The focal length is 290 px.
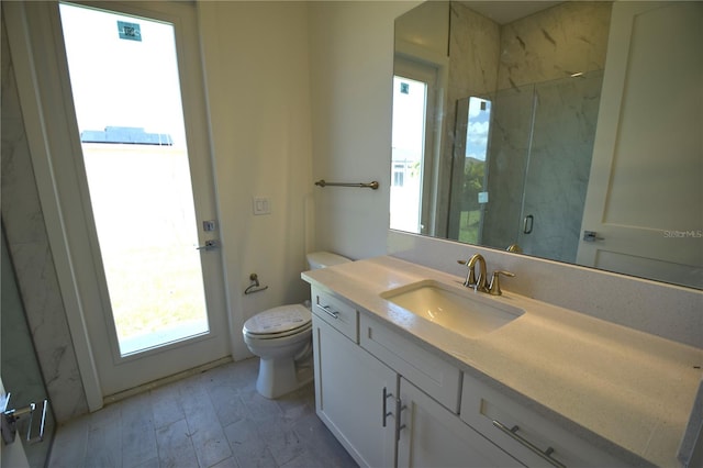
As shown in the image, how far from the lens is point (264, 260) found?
2.18 meters

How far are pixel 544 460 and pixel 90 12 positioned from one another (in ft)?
8.40

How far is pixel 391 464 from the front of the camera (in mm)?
1093

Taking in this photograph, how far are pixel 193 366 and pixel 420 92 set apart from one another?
7.45 feet

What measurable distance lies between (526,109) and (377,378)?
1155mm

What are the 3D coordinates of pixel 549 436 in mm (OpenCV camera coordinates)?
(421, 430, 621)

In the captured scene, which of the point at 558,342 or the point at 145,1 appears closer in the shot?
the point at 558,342

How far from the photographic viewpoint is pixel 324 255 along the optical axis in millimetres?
2182

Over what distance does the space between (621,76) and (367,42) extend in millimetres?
1228

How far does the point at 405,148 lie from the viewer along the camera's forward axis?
156cm

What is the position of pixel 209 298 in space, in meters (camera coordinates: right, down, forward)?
(-0.99, 0.45, 2.04)

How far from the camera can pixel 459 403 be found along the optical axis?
80cm

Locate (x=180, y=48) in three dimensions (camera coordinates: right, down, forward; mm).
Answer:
(-1002, -1085, 1717)

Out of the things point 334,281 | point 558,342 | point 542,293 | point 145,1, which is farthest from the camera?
point 145,1

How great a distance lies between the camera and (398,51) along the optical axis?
150cm

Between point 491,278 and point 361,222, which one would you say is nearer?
point 491,278

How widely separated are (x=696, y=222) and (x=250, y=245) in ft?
6.90

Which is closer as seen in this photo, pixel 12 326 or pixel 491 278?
pixel 491 278

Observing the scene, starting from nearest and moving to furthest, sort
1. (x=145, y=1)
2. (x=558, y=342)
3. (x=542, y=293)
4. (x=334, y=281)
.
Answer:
1. (x=558, y=342)
2. (x=542, y=293)
3. (x=334, y=281)
4. (x=145, y=1)

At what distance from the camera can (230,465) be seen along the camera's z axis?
1.39m

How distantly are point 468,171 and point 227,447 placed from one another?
5.92 feet

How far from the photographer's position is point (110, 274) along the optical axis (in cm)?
173

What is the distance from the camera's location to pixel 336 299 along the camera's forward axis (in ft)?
4.02
